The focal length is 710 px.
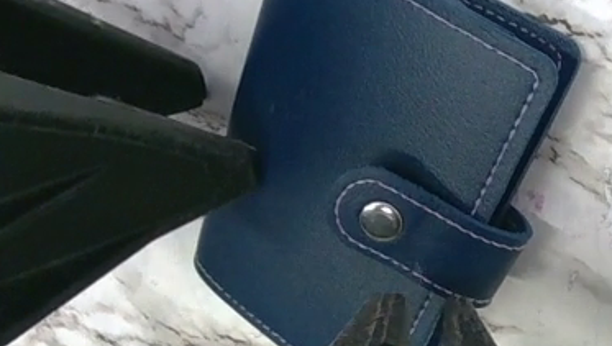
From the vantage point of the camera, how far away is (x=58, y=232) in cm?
16.3

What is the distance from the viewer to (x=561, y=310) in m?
0.167

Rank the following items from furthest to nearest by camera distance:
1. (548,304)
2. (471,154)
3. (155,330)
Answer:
(155,330) > (548,304) > (471,154)

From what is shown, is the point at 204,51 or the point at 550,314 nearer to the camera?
the point at 550,314

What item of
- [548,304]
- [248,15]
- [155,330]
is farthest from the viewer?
[155,330]

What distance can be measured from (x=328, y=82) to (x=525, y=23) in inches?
1.87

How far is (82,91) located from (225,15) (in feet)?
0.136

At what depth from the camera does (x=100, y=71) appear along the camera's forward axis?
0.638ft

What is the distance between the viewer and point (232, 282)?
0.206 metres

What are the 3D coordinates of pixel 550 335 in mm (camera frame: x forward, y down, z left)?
(170, 41, -62)

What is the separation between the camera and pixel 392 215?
15.5cm

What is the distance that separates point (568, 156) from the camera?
156 millimetres

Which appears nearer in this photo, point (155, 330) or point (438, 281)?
point (438, 281)

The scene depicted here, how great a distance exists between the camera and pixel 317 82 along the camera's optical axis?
16.9cm

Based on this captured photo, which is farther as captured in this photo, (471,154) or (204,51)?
(204,51)

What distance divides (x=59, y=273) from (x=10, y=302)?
0.036 ft

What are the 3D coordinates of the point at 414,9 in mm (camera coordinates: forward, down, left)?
(148, -34, -23)

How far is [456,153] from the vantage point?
0.149 metres

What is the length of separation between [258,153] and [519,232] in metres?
0.070

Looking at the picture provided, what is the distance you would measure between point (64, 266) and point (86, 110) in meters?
0.038

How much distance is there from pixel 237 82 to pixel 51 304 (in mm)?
77

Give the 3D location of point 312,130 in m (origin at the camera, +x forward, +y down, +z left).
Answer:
(0.173, -0.010, -0.002)

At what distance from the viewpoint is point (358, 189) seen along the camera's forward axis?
0.156 m
